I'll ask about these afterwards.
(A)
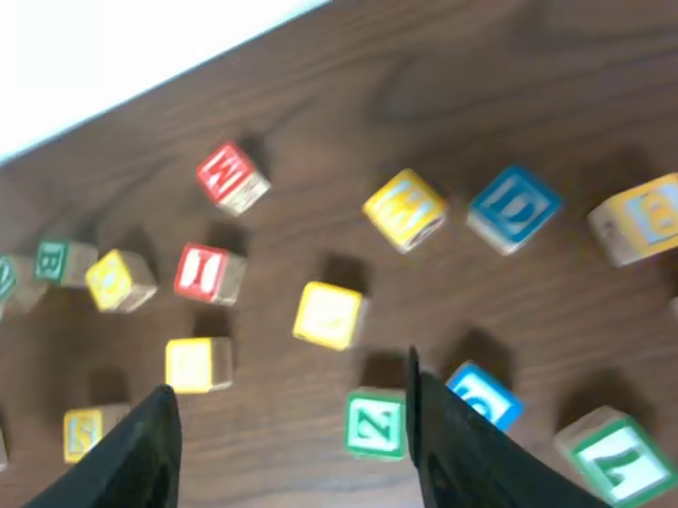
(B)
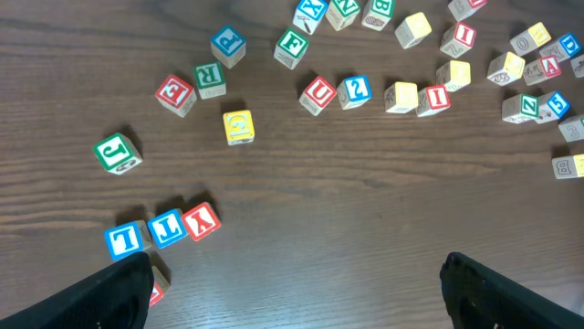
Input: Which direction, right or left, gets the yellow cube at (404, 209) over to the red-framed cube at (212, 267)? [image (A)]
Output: left
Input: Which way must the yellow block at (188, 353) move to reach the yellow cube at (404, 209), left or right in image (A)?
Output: right
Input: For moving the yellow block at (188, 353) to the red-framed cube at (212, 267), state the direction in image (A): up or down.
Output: up
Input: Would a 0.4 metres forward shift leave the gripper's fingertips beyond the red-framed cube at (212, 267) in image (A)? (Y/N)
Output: Y
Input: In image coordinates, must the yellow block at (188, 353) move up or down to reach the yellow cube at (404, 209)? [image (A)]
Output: up
